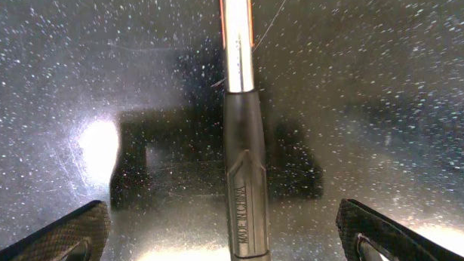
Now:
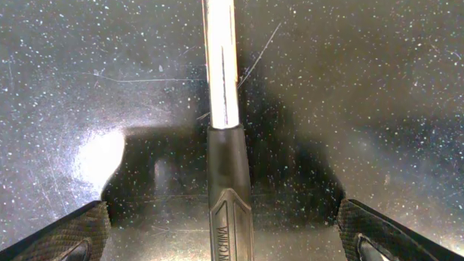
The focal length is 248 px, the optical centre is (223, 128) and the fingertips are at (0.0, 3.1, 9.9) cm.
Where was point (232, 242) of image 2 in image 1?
[249, 201]
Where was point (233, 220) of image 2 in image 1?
[250, 180]
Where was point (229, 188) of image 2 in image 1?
[246, 150]
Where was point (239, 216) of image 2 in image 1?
[255, 176]
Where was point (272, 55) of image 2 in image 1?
[283, 22]
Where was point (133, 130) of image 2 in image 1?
[149, 98]
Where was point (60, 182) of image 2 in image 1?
[77, 153]
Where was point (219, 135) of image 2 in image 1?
[235, 99]
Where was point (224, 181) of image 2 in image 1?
[241, 143]
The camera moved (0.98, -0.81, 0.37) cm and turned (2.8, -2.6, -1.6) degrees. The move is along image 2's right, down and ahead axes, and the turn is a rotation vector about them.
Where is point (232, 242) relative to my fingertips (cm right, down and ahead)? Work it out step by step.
Same point in image 1: (249, 201)
Lens distortion: small
Corrected for the turn = (249, 201) rotated by (-2.8, 2.6, 1.6) degrees = (259, 216)
Parallax in x = 259 - 232 = 27 px
Pixels from centre = 259 - 223 = 36 px
Depth = (focal length × move right - pixels from centre × move ahead) / parallax = (248 × 0.98 - 36 × 0.37) / 27 = (243.04 - 13.32) / 27 = 229.72 / 27 = 8.5 cm
Right of the camera = (x - centre x) × depth / focal length = (232 - 223) × 8.5 / 248 = 0.3 cm
Down from the camera = (y - centre y) × depth / focal length = (242 - 128) × 8.5 / 248 = 3.9 cm
From the fingertips = (right, down, depth) - fingertips = (0.3, 3.9, 8.5) - (0.0, 3.1, 9.9) = (0.3, 0.8, -1.4) cm
Between the fingers? yes
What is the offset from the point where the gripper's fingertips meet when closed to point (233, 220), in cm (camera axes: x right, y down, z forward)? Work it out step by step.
Same point in image 1: (250, 180)
Lens distortion: small
Corrected for the turn = (250, 180) rotated by (-2.8, 2.6, 1.6) degrees = (260, 194)
Parallax in x = 260 - 233 = 27 px
Pixels from centre = 260 - 223 = 37 px
Depth = (focal length × move right - pixels from centre × move ahead) / parallax = (248 × 0.98 - 37 × 0.37) / 27 = (243.04 - 13.69) / 27 = 229.35 / 27 = 8.5 cm
Right of the camera = (x - centre x) × depth / focal length = (233 - 223) × 8.5 / 248 = 0.3 cm
Down from the camera = (y - centre y) × depth / focal length = (220 - 128) × 8.5 / 248 = 3.2 cm
From the fingertips = (right, down, depth) - fingertips = (0.3, 3.2, 8.5) - (0.0, 3.1, 9.9) = (0.3, 0.1, -1.4) cm
Between the fingers? yes
